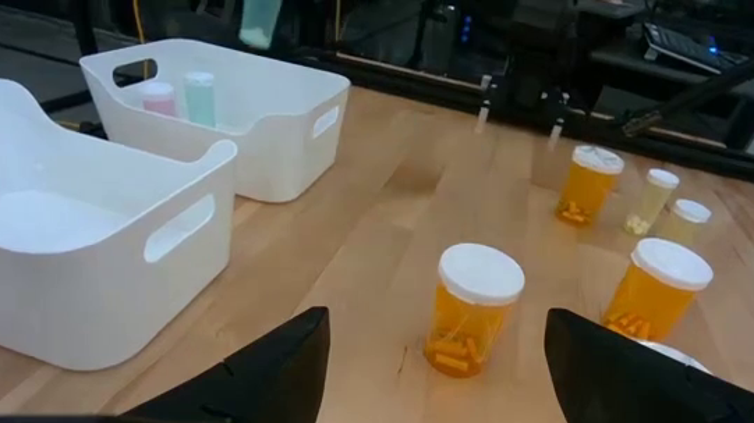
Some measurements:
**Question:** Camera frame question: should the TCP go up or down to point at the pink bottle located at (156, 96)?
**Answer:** Up

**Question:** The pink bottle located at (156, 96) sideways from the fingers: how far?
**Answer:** Left: 21.0 cm

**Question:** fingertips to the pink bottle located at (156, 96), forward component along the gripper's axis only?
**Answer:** 29.8 cm

